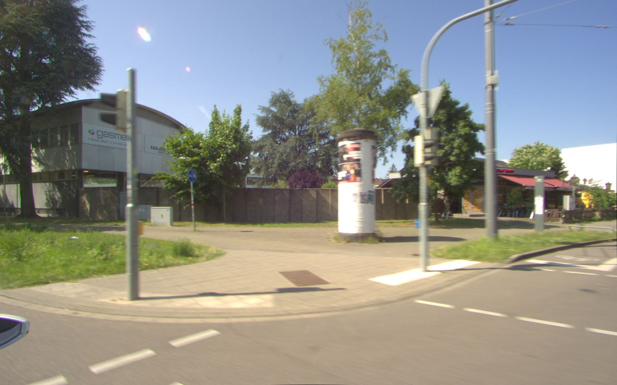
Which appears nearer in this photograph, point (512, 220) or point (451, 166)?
point (451, 166)

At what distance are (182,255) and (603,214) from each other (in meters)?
32.8

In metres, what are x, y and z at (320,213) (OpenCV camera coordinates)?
(0.86, 1.05, 23.16)

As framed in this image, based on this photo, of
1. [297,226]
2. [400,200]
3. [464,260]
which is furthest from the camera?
[400,200]

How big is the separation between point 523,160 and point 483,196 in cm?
896

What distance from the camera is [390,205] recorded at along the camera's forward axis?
23789 millimetres

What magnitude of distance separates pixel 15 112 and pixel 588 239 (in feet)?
104

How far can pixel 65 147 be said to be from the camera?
25528 mm

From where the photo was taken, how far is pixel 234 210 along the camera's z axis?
904 inches

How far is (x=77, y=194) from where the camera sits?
25.7m

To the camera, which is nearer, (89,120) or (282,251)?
(282,251)

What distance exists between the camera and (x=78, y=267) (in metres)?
6.29

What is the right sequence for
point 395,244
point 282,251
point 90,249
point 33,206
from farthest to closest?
point 33,206 → point 395,244 → point 282,251 → point 90,249

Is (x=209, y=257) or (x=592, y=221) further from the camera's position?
(x=592, y=221)

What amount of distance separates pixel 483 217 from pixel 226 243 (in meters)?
22.6

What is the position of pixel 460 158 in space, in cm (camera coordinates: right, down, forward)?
(860, -219, 1788)

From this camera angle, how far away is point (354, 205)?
12092 millimetres

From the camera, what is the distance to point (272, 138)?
1918 inches

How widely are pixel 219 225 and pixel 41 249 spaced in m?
10.4

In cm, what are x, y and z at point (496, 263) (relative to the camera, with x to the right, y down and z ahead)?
(468, 156, 785)

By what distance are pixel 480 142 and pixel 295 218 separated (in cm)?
1291

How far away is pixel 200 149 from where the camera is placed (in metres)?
20.2

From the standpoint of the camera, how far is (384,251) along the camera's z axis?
412 inches
